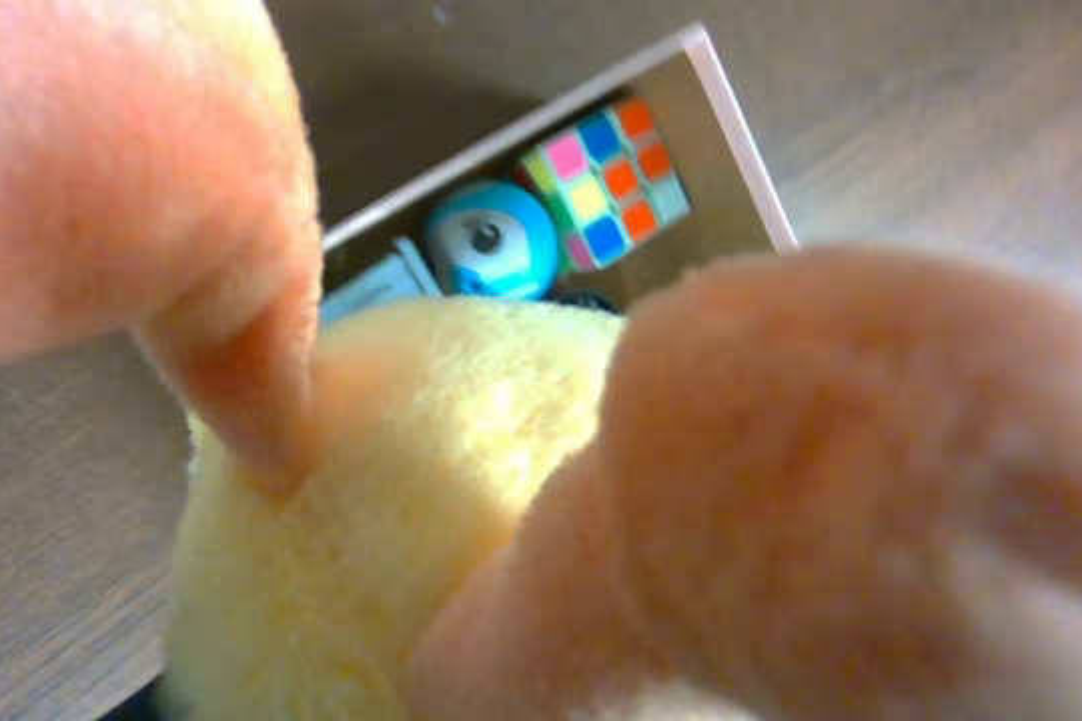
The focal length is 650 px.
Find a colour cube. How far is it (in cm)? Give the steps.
Pixel: (600, 173)
Opposite edges: (573, 124), (634, 246)
Span in the image = √((634 − 573)² + (246 − 124)²) = 136 px
Actual span ≈ 5.7 cm
Distance from the camera = focal length × actual span / span in the image = 650 × 5.7 / 136 = 27.2 cm
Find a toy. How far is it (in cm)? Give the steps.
Pixel: (487, 231)
Opposite edges: (425, 240), (556, 240)
Span in the image = 556 − 425 = 131 px
Actual span ≈ 5.4 cm
Distance from the camera = focal length × actual span / span in the image = 650 × 5.4 / 131 = 26.8 cm
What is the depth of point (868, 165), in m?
0.395
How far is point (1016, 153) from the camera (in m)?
0.435
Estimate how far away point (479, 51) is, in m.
0.315
